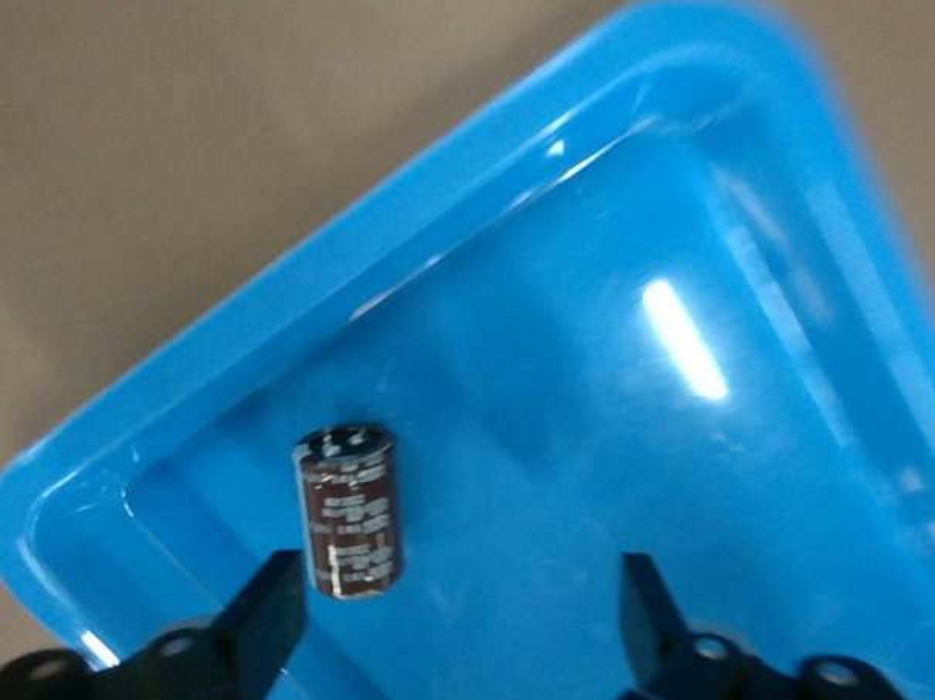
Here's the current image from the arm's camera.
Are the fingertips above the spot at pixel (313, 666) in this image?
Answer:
Yes.
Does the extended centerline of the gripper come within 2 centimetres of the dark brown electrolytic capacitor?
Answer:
No
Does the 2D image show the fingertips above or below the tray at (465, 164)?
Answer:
The fingertips appear below the tray at (465, 164) in the 2D image.
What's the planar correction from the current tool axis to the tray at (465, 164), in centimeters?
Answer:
Move the gripper 0.3 centimetres to the right and 11.1 centimetres up.
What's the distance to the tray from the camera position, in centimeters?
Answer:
13.9 centimetres.
